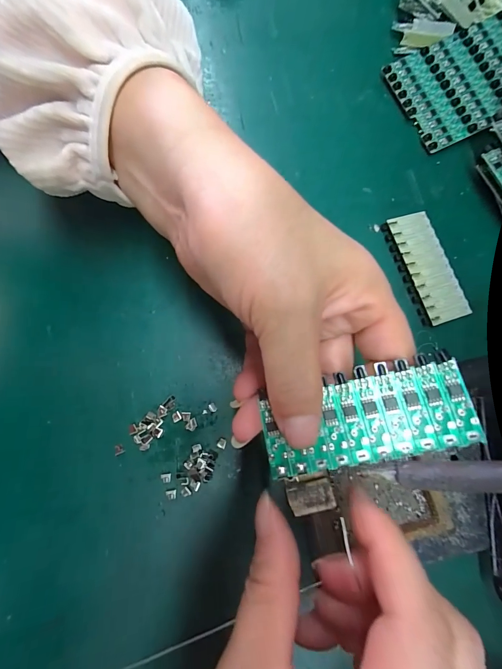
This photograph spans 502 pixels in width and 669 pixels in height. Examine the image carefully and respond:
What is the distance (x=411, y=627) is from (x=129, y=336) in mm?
188

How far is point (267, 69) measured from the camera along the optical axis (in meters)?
0.240

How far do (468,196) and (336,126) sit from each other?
0.113m

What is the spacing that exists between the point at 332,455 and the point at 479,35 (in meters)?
0.336

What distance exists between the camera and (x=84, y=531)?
0.604ft

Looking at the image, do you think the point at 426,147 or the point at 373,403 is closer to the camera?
the point at 373,403

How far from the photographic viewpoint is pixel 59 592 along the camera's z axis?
177mm

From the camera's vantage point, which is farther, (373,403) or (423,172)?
(423,172)

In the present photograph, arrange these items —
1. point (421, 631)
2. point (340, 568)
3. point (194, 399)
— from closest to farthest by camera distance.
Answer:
1. point (421, 631)
2. point (340, 568)
3. point (194, 399)

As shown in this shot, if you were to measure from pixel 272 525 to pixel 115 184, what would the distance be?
0.171 m

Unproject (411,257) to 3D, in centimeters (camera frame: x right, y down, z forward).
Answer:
(11.1, -5.4, 21.4)

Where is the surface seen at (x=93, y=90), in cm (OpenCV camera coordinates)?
(-6.7, -10.4, 13.2)

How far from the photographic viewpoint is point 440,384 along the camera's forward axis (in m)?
0.121

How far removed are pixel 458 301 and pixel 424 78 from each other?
176 millimetres

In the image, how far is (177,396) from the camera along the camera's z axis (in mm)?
197

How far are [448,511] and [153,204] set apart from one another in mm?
228

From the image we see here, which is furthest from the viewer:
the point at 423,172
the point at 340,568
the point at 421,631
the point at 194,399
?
the point at 423,172

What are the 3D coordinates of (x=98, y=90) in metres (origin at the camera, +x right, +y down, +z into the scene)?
(-0.064, -0.103, 0.131)

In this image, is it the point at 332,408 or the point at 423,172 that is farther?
the point at 423,172

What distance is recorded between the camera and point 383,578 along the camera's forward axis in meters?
0.095

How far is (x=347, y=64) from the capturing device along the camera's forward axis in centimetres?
24.8

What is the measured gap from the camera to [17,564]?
17.8cm

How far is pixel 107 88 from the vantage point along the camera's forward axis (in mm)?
130
